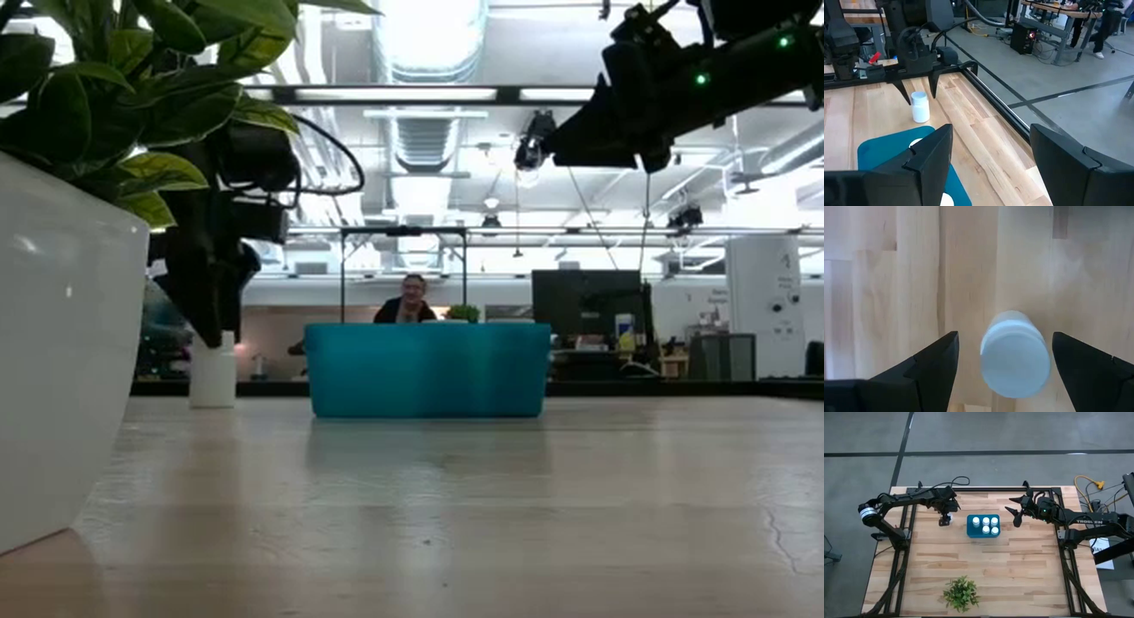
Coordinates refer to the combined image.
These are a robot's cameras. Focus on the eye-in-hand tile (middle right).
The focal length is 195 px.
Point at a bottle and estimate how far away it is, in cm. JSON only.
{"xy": [1015, 354], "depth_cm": 9.6}
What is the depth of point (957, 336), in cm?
10.3
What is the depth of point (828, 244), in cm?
17.6
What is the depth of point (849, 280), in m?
0.177
